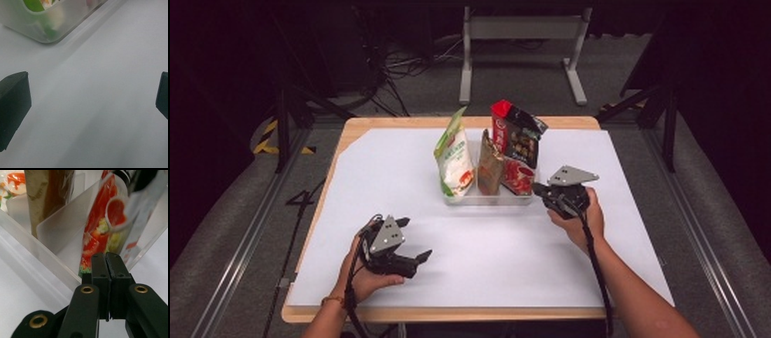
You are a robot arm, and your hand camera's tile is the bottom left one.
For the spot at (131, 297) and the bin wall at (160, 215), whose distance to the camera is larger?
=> the bin wall at (160, 215)
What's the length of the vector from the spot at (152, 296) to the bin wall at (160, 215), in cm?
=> 15.2 centimetres
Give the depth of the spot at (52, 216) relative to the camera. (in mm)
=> 155 millimetres
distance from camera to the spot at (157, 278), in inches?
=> 7.8 inches
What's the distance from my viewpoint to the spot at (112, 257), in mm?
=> 98 millimetres
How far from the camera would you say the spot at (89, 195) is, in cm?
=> 20.4 centimetres
